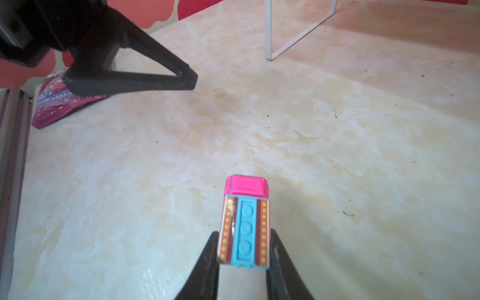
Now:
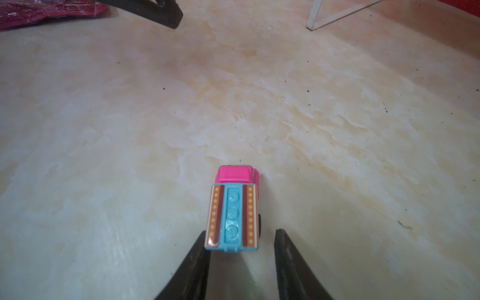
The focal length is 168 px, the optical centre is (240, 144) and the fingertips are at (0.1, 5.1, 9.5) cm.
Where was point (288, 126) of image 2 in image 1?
[252, 150]
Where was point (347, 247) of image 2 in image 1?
[299, 240]
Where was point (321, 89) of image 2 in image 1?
[279, 111]
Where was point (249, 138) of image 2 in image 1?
[221, 166]
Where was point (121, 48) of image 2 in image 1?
[125, 118]
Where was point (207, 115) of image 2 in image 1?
[189, 155]
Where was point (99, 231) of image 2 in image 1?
[118, 260]
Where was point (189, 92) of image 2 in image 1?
[175, 140]
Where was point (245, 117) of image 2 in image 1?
[218, 150]
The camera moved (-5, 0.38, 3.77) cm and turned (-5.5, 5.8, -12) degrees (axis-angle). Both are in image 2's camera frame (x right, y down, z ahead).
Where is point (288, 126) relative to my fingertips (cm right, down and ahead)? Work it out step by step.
In image 1: (252, 150)
Lens distortion: small
Without the rotation = (252, 150) rotated by (5.5, -5.8, 12) degrees = (235, 135)
Shift in x = 235 − 288 = -53 px
Pixels from centre = 235 − 240 = -5 px
Depth = (focal length × move right − pixels from centre × move ahead) ÷ shift = (168 × (-5) − (-5) × 3.77) ÷ (-53) = (-840 − (-18.85)) ÷ (-53) = -821.15 ÷ (-53) = 15.5 cm
Right of the camera = (x − centre x) × depth ÷ focal length = (288 − 240) × 15.5 ÷ 168 = 4.4 cm
Down from the camera = (y − centre y) × depth ÷ focal length = (126 − 144) × 15.5 ÷ 168 = -1.7 cm
Offset = (right, down, depth) − fingertips = (4.4, -1.7, 15.5) − (0.1, 5.1, 9.5) = (4.3, -6.8, 6.0) cm
Would the fingertips close on that exact spot? no
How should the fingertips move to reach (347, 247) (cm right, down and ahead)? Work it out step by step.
In image 1: (299, 240)
Lens distortion: small
Without the rotation = (299, 240) rotated by (5.5, -5.8, 12) degrees = (260, 225)
Shift in x = 260 − 347 = -87 px
Pixels from centre = 260 − 240 = 20 px
Depth = (focal length × move right − pixels from centre × move ahead) ÷ shift = (168 × (-5) − 20 × 3.77) ÷ (-87) = (-840 − 75.4) ÷ (-87) = -915.4 ÷ (-87) = 10.5 cm
Right of the camera ≈ 6.7 cm
Down from the camera ≈ 6.0 cm
Offset = (right, down, depth) − fingertips = (6.7, 6.0, 10.5) − (0.1, 5.1, 9.5) = (6.6, 0.9, 1.0) cm
Would the fingertips close on that exact spot? no
